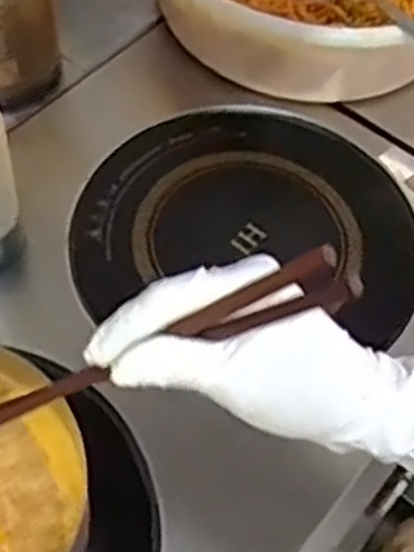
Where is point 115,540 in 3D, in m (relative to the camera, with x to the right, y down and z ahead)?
(-0.060, 0.174, 0.621)

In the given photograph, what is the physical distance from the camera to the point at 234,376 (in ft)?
1.30

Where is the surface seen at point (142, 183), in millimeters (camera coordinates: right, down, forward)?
(-54, -78, 757)

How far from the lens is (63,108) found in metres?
0.86

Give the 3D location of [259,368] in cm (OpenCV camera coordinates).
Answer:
(2.3, 4.0, 39.7)

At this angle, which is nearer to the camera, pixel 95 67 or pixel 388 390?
pixel 388 390

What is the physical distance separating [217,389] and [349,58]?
0.44 m

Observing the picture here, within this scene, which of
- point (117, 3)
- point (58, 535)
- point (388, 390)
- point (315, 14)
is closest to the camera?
point (388, 390)

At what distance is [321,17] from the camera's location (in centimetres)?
78.5

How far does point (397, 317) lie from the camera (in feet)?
2.35

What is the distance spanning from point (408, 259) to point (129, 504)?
29.4 cm

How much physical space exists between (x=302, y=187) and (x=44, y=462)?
0.31 meters

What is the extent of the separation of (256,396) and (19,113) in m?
0.54

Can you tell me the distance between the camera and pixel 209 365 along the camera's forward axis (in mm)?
395

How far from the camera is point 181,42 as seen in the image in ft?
2.74

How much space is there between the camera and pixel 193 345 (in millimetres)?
395

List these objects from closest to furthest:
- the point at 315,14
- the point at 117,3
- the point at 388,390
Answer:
the point at 388,390, the point at 315,14, the point at 117,3

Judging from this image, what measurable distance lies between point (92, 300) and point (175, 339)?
1.076ft

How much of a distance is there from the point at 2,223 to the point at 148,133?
0.18 m

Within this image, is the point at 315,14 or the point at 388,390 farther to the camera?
the point at 315,14

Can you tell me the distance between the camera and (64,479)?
58.4 cm

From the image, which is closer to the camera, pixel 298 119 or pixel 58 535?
pixel 58 535

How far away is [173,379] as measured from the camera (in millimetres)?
397
